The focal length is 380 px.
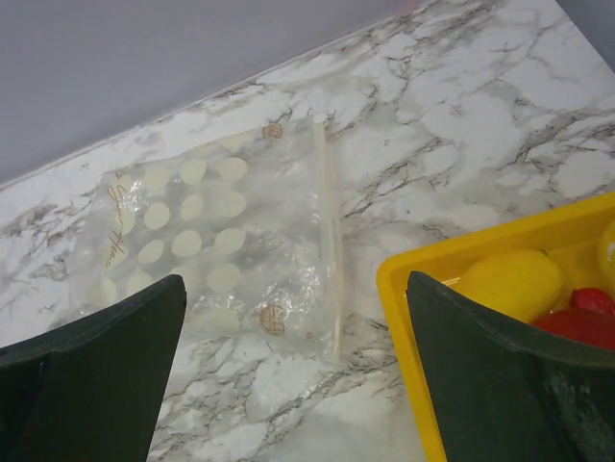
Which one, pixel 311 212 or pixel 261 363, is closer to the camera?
pixel 261 363

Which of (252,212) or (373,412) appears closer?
(373,412)

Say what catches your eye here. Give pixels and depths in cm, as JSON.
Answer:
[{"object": "zipper", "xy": [332, 232], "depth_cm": 38.4}, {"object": "zip-top bag", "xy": [216, 236], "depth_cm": 36.3}]

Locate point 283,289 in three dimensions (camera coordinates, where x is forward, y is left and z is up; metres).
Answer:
(0.375, 0.026, -0.056)

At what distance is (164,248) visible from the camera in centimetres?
36.4

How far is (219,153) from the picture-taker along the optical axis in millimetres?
400

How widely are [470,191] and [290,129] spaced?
0.21 m

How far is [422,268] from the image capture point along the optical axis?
29.2 cm

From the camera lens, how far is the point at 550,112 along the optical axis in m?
0.36

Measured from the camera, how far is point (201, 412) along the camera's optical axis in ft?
1.17

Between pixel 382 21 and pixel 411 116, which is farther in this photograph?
pixel 382 21

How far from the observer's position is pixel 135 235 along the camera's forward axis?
0.38 meters

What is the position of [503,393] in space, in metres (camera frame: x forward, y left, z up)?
(0.076, -0.039, -0.033)

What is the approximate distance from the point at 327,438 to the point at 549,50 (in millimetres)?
437

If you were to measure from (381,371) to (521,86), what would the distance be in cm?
31.5

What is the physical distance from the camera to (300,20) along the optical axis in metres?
0.45

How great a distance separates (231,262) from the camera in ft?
1.14

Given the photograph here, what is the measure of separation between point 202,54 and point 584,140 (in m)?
0.43
